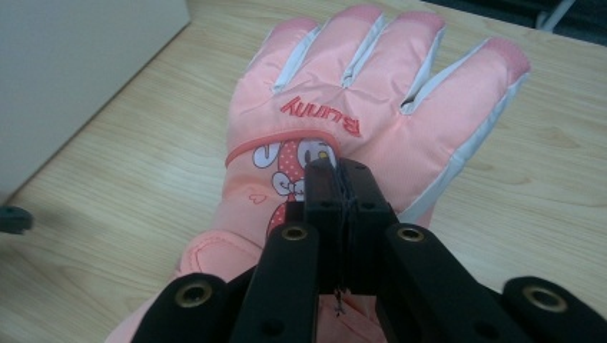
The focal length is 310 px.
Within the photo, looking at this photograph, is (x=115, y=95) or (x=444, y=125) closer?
(x=444, y=125)

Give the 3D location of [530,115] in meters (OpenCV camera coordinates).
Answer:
(0.239, -0.059, 0.324)

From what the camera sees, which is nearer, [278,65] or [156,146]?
[278,65]

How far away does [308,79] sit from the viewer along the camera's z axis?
0.503 feet

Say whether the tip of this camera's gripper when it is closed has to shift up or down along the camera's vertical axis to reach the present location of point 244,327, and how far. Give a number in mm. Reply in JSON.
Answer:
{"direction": "down", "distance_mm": 17}

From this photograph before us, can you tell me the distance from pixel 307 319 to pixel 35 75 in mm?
297

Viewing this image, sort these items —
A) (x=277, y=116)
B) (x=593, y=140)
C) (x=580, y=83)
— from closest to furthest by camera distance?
(x=277, y=116), (x=593, y=140), (x=580, y=83)

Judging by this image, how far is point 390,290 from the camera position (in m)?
0.074

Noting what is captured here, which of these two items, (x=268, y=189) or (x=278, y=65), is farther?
(x=278, y=65)

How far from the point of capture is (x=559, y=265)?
0.794 ft

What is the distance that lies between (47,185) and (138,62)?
0.149 meters

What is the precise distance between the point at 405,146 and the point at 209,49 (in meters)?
0.312

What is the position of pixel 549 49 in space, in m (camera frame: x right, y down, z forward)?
(0.305, -0.151, 0.383)

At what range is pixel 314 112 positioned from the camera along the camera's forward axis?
13.9cm

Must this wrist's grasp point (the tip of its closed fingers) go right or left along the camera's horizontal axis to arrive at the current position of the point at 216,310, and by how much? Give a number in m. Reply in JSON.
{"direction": "left", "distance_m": 0.024}

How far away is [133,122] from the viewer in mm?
302

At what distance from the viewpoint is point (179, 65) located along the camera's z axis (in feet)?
1.133

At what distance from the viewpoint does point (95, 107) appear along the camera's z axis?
29.8 centimetres

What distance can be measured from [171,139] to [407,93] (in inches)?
9.15

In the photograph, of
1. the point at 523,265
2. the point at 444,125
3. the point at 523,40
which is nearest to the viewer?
the point at 444,125

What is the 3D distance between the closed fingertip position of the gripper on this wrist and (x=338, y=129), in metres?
0.032

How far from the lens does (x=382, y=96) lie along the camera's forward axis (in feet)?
0.441

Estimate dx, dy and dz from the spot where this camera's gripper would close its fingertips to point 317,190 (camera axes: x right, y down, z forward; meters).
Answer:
(-0.005, -0.001, -0.025)

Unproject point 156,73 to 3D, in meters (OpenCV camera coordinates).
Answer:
(-0.159, -0.107, 0.338)

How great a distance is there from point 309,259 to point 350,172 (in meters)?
0.041

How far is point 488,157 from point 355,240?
0.272m

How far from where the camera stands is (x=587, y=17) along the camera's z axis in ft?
4.589
